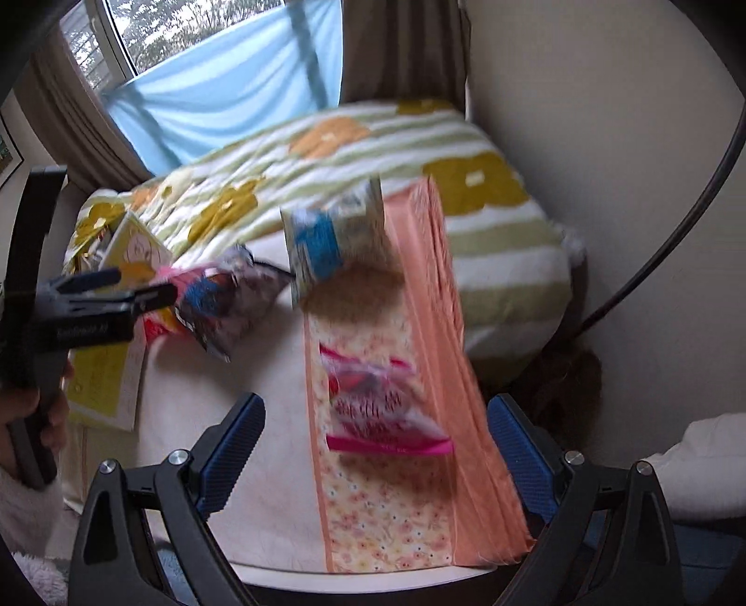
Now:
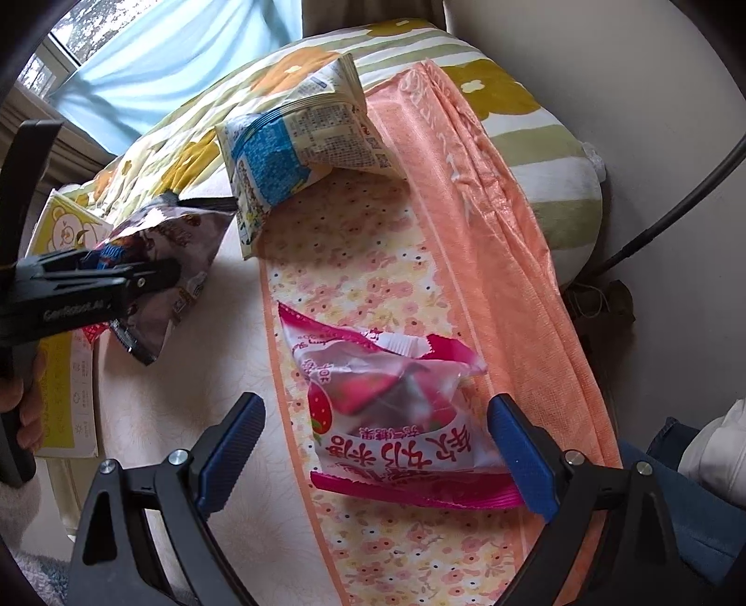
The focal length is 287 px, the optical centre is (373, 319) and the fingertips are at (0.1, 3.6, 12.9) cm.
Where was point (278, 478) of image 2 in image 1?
[298, 447]
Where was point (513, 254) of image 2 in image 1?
[446, 330]
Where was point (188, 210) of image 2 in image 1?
[263, 270]
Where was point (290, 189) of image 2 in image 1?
[331, 272]
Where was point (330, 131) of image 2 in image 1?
[360, 239]
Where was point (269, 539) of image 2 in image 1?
[281, 494]
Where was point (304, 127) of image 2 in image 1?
[345, 233]
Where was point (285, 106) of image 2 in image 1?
[334, 214]
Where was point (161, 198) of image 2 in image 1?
[236, 253]
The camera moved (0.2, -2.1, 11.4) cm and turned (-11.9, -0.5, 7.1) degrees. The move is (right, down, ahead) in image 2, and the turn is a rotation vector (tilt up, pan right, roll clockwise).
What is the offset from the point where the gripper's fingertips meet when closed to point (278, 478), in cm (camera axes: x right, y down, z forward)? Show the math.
Same point in image 1: (298, 447)
Lens distortion: significant, but it mostly cancels in the depth
Corrected for the turn = (298, 447) rotated by (11.9, 0.5, -7.1) degrees = (317, 388)
Shift in y = 388 - 478 = -90 px
Pixels from centre = 388 - 319 = 69 px
Depth = (focal length × move down - pixels from centre × move ahead) / shift = (287 × (-2.1) - 69 × 11.4) / (-90) = (-602.7 - 786.6) / (-90) = -1389.3 / (-90) = 15.4 cm
Right of the camera ≈ -6.0 cm
Down from the camera ≈ 10.0 cm
From the fingertips = (right, down, depth) - fingertips = (-6.0, 10.0, 15.4) - (0.1, 3.6, 12.9) = (-6.1, 6.4, 2.5) cm
Between the fingers? no
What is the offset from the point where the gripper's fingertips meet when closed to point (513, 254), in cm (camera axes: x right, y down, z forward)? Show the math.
Same point in image 1: (446, 330)
Lens distortion: too large to triangulate
Depth by eye ≈ 11.0 cm
Right of the camera ≈ 6.0 cm
Down from the camera ≈ -2.8 cm
From the fingertips = (right, down, depth) - fingertips = (6.0, -2.8, 11.0) - (0.1, 3.6, 12.9) = (5.9, -6.4, -1.9) cm
Between the fingers? no
